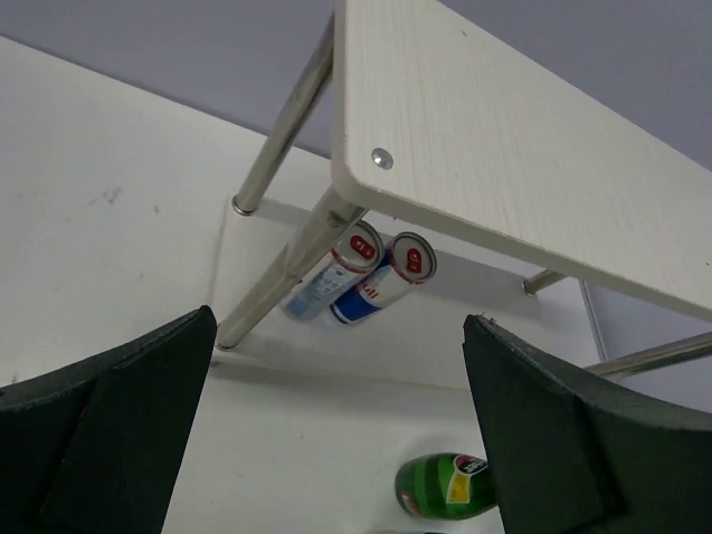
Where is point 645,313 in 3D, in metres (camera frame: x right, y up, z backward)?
(0.573, -0.092, -0.858)

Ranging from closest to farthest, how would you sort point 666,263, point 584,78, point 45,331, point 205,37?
point 666,263
point 45,331
point 205,37
point 584,78

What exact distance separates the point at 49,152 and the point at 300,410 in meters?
0.399

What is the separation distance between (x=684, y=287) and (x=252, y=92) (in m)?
0.532

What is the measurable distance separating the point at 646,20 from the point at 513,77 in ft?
1.069

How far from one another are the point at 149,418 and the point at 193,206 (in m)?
0.472

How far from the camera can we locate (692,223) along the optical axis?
1.258ft

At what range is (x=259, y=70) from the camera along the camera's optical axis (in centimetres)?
56.0

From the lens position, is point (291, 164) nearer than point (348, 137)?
No

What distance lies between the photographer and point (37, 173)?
46.1cm

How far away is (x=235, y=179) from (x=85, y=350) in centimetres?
27.9

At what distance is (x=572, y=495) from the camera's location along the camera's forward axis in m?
0.074

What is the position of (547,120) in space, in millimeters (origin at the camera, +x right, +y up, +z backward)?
(142, 109, -324)

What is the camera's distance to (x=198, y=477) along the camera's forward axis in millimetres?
416

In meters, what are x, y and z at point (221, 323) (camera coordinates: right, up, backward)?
(-0.124, -0.052, -0.404)

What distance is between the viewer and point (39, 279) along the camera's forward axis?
42.0 cm

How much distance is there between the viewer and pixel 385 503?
0.497 meters

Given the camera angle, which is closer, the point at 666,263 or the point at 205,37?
the point at 666,263

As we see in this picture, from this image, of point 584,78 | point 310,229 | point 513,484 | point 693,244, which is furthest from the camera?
point 584,78

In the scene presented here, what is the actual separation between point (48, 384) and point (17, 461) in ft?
0.073

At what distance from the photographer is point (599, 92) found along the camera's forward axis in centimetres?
60.0

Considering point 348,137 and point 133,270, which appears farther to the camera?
point 133,270

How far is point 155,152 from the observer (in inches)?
21.41
